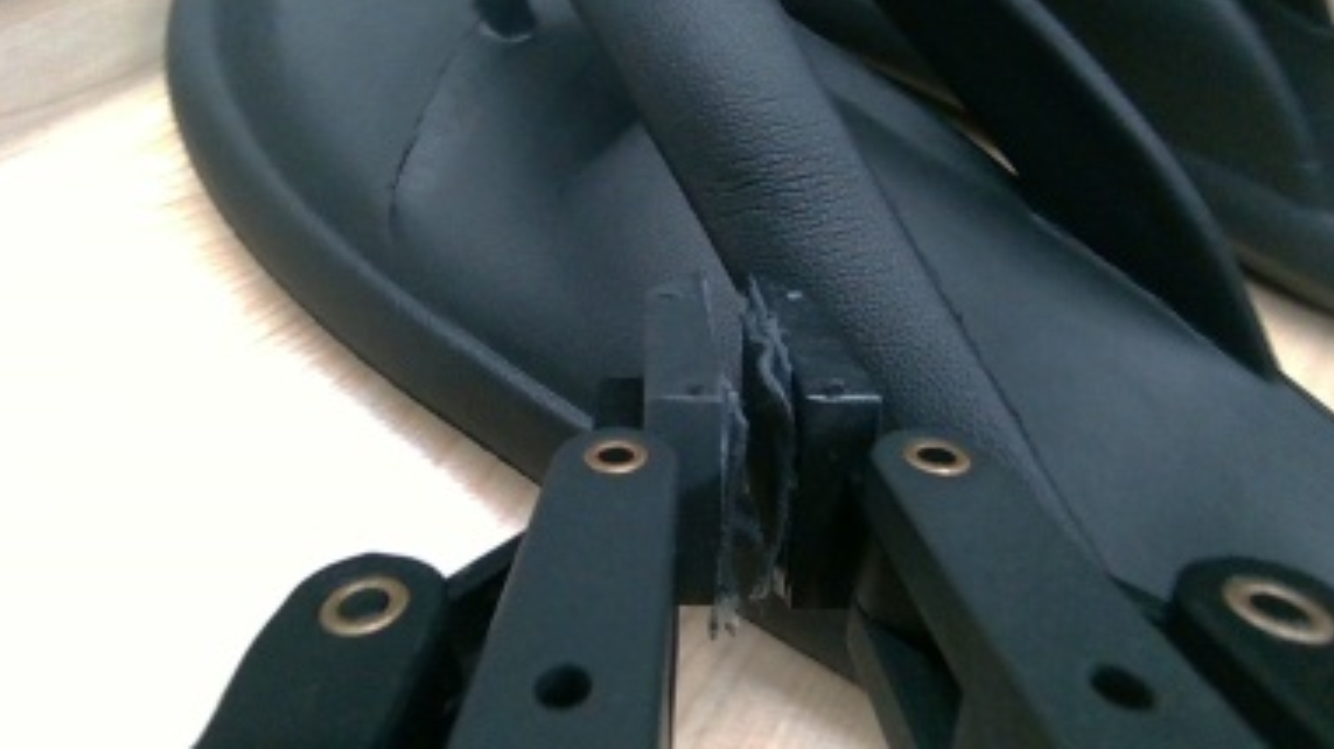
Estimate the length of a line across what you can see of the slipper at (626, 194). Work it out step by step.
Physical size ~ 21.1 cm
Opposite edges: (176, 105), (1255, 319)
Size in the image = sqrt((1255 - 176)**2 + (319 - 105)**2) = 1100 px
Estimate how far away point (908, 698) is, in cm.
6.8
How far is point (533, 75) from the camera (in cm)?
14.1
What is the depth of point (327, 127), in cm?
11.8
